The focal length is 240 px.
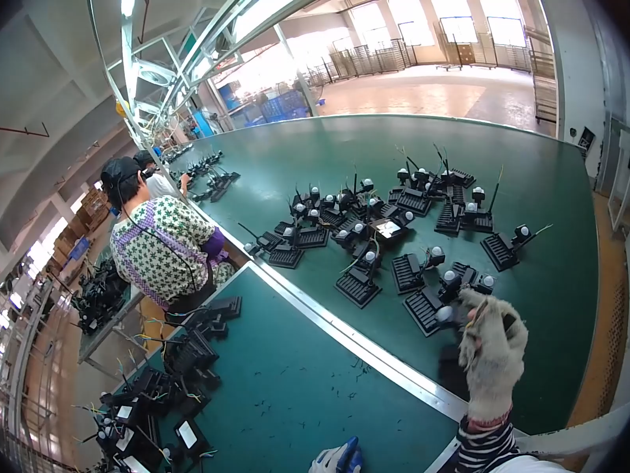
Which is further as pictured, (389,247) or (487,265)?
(389,247)

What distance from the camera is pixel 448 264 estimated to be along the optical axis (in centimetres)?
54.2

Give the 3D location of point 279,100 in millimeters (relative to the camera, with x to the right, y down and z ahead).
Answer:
(-680, -2746, 4287)

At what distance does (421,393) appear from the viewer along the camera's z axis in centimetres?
35.0

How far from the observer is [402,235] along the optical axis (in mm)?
689

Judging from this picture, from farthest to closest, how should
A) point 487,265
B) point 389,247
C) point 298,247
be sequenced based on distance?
1. point 298,247
2. point 389,247
3. point 487,265

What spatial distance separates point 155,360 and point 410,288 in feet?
2.423

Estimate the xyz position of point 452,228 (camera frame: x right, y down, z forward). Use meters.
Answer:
(0.386, -0.023, 0.601)

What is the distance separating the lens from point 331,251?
0.726 meters

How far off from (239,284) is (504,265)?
776 millimetres

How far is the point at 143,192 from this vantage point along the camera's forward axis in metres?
0.738

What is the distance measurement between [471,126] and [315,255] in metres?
1.052

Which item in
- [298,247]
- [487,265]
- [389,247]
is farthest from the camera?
[298,247]

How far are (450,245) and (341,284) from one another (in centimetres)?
31.8

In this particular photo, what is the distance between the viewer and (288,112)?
15.393ft

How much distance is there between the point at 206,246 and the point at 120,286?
746mm

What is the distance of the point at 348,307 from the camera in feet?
1.859

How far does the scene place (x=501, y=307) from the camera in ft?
0.616

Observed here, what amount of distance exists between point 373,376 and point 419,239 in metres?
0.399

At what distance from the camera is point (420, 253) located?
0.577 metres

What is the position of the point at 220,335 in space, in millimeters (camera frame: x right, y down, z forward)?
(-266, 280, 608)

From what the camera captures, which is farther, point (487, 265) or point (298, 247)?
point (298, 247)
